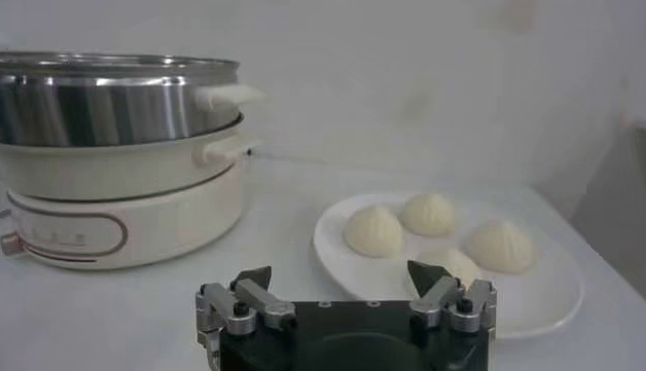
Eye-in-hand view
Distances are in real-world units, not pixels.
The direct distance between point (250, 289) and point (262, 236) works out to 30.7 centimeters.
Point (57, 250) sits 36.4 centimeters from the camera.
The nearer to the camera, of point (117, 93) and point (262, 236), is point (117, 93).
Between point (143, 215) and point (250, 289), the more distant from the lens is point (143, 215).
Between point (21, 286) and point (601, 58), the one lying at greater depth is point (601, 58).
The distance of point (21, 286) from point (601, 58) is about 92.8 centimeters.
